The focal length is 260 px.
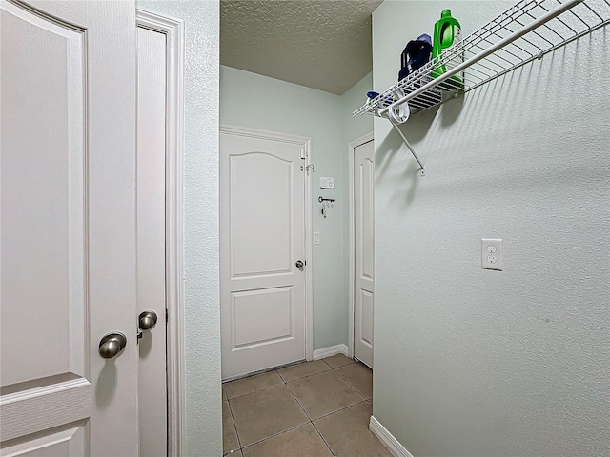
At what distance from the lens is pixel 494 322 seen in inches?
39.4

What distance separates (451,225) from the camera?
1.15 meters

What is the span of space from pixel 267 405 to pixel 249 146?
6.50 feet

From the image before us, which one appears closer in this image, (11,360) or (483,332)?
(11,360)

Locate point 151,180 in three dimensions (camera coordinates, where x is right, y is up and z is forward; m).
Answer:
(-0.59, 0.19, 1.01)

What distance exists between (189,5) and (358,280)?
7.25 feet

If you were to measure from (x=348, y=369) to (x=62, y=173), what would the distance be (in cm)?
237

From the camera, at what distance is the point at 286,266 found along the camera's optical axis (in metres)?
2.38

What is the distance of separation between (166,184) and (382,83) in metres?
1.28

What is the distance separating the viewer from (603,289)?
750 mm

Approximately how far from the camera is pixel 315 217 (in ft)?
8.14

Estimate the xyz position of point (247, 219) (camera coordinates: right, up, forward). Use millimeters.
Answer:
(-485, 76, 2217)

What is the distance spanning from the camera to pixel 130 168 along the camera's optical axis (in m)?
0.73

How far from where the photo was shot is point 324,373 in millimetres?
2258

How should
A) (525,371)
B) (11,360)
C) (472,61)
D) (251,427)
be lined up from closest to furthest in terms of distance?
(11,360)
(472,61)
(525,371)
(251,427)

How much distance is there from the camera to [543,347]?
2.86 feet

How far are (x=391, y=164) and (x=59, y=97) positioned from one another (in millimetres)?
1349

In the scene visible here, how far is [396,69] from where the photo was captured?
1.41 metres

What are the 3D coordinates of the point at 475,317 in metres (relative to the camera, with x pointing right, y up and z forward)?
(0.69, -0.36, 1.06)

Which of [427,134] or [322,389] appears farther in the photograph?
[322,389]

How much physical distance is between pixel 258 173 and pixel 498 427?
2.09 metres

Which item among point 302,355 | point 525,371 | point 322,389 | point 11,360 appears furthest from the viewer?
point 302,355

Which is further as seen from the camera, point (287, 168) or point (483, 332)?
point (287, 168)
